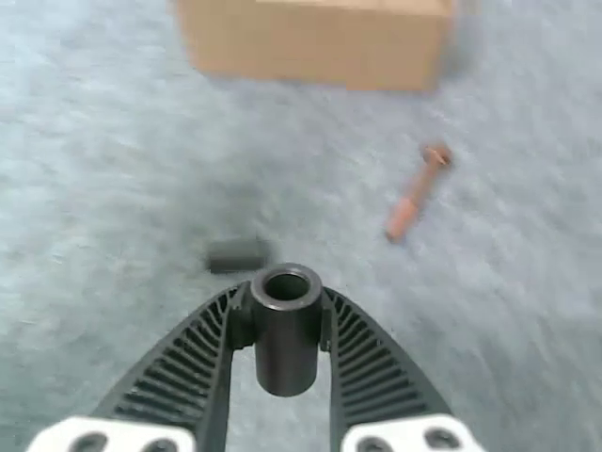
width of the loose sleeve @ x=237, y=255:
1.9 centimetres
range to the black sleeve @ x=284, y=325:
11.5 centimetres
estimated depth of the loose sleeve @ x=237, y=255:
24.7 centimetres
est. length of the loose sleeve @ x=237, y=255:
4.1 centimetres
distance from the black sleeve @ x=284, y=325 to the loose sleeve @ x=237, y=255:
13.7 centimetres
